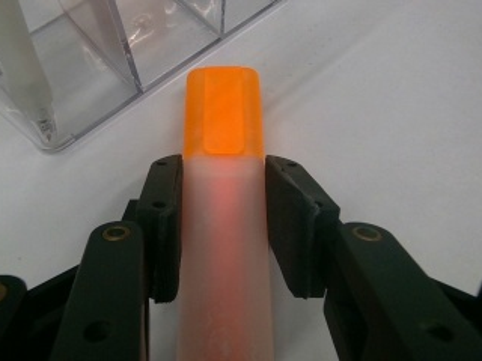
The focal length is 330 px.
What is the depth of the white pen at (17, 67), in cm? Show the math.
True size ≈ 1.0 cm
Opposite edges: (3, 73), (38, 59)
Size in pixels = √((38 - 3)² + (73 - 59)²) = 38 px
Distance = focal length · true size / size in pixels = 330 · 1.0 / 38 = 8.7 cm
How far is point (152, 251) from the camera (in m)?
0.073
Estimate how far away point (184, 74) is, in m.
0.132
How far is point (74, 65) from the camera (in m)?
0.136
